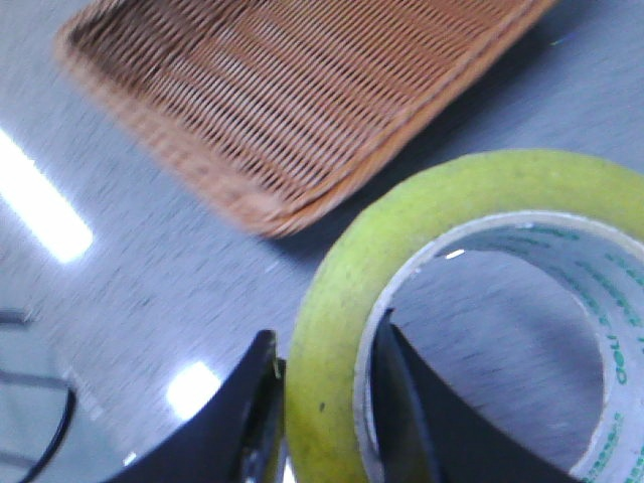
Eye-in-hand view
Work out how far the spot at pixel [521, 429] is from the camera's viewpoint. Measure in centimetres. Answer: roughly 25.3 cm
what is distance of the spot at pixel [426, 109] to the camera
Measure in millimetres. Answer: roughly 272 mm
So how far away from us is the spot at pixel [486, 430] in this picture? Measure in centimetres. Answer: roughly 7.2 cm
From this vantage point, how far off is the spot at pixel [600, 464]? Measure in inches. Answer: roughly 5.0 in
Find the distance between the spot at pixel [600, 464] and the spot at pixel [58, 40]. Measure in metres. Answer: roughly 0.367 m
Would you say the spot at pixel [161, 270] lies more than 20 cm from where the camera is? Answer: yes
